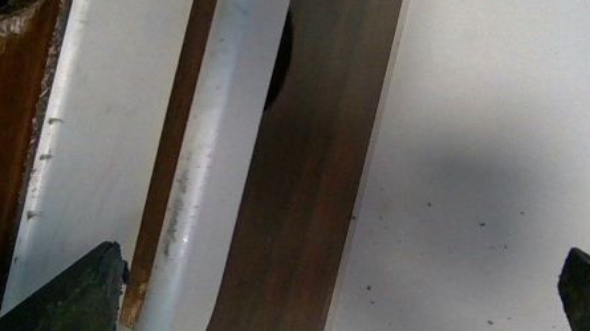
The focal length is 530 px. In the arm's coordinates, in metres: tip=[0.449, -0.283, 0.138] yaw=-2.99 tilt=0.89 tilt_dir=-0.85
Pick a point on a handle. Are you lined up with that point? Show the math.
Handle: at (194, 146)
Spot straight below the gripper: (494, 267)
Error right in the image: about -0.014 m
Error up in the image: about 0.018 m
Image right, in the arm's axes = (cos(yaw), sin(yaw)) = (cos(-2.99), sin(-2.99)) = (-0.989, -0.151)
Image up, in the arm's axes = (-sin(yaw), cos(yaw)) = (0.151, -0.989)
Move = error right * image right + error up * image up = -0.014 * (-0.989, -0.151) + 0.018 * (0.151, -0.989) = (0.017, -0.016) m
Target = tip + move = (0.449, -0.283) + (0.017, -0.016) = (0.466, -0.299) m
Length of the move = sqrt(0.017^2 + (-0.016)^2) = 0.023 m
Lined up (within 0.02 m)? 0.023 >= 0.02, so no
